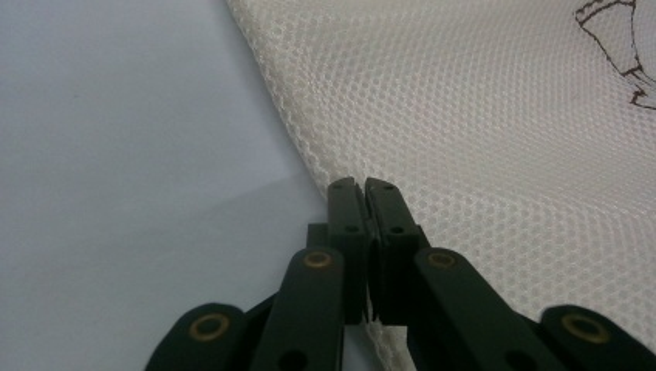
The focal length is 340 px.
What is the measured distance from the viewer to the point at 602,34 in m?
0.19

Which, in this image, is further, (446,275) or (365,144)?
(365,144)

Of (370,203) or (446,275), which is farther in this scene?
(370,203)

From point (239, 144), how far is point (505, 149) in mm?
113

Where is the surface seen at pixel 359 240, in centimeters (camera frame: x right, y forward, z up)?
(0.7, 7.7, -1.2)

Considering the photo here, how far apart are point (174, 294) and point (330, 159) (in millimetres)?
62

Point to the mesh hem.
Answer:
(313,158)

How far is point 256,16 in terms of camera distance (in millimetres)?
130

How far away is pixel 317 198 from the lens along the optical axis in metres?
0.10

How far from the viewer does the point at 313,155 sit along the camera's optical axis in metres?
0.10

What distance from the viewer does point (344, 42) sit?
0.448 ft

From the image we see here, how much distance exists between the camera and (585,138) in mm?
167

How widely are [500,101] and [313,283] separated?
143 millimetres

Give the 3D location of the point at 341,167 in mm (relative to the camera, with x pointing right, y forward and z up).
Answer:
(4, 107, 6)

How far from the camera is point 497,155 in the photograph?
142 mm

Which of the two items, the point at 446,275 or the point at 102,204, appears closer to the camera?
the point at 446,275

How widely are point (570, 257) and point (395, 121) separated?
0.262ft

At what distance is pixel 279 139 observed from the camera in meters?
0.11
